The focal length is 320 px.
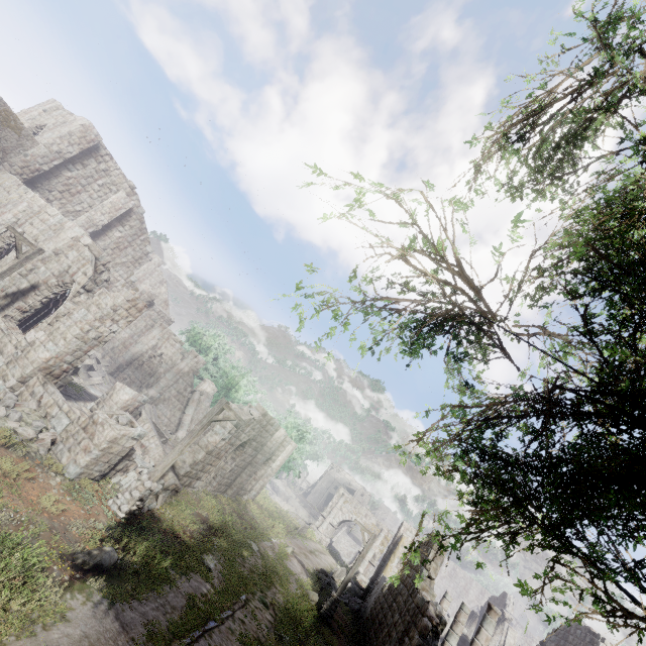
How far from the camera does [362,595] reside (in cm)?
2636

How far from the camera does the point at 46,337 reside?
12.8 meters

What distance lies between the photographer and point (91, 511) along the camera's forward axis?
9.62 meters

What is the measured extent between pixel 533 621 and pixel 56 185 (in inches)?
4485

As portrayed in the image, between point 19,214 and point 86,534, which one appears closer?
point 86,534

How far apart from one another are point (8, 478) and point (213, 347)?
39429 millimetres

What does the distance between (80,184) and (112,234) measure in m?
4.51

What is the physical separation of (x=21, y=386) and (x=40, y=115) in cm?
2238

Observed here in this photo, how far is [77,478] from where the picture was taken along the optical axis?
33.8 ft

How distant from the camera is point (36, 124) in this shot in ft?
74.2

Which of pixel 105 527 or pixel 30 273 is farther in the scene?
pixel 30 273

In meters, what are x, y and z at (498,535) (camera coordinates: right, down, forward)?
(1.86, 2.25, 3.43)

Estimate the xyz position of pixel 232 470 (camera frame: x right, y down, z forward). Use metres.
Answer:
(-5.96, 9.76, 21.31)

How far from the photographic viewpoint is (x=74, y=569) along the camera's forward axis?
24.1ft

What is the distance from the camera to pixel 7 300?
14.4m

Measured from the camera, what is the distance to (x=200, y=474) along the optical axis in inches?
699

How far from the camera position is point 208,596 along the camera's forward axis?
10.4 m

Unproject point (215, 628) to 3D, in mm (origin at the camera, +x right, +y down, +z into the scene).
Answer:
(-3097, 8796, 9305)

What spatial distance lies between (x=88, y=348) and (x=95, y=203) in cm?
1720

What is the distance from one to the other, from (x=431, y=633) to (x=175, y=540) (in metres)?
9.23

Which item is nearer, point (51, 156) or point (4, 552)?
point (4, 552)

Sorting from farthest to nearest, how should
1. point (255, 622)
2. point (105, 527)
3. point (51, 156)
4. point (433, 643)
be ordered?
point (51, 156) > point (255, 622) > point (433, 643) > point (105, 527)

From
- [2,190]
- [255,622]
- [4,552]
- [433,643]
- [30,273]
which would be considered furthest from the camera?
[2,190]
